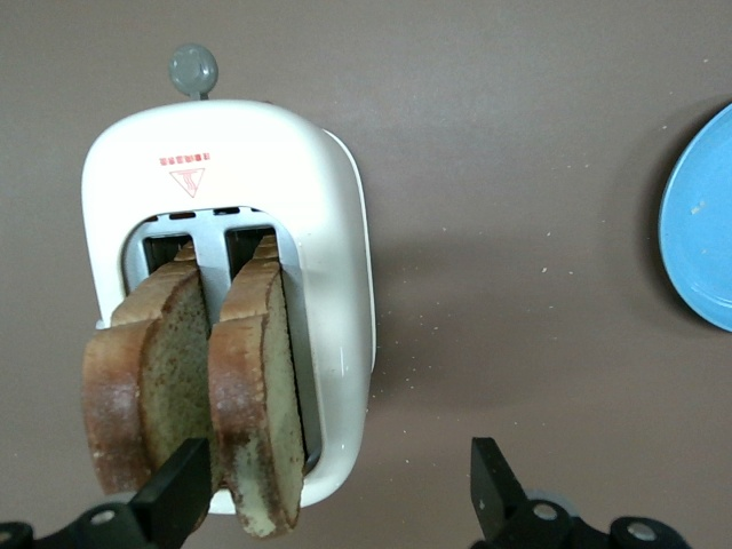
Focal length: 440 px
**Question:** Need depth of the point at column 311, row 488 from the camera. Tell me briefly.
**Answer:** 0.239 metres, roughly.

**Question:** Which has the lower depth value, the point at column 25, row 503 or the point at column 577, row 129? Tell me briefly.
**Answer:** The point at column 577, row 129 is closest.

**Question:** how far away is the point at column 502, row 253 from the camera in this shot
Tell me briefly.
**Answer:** Around 0.371 metres.

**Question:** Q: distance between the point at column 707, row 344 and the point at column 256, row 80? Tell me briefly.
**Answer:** It's about 0.440 metres.

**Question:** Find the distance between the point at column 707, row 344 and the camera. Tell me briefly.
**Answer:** Depth: 0.381 metres.

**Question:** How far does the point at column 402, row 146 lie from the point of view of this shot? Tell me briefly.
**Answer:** Approximately 0.356 metres.

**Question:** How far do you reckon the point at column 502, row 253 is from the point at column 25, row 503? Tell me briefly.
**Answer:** Approximately 0.519 metres.

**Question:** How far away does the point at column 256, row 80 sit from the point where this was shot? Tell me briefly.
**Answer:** Roughly 0.349 metres from the viewpoint.

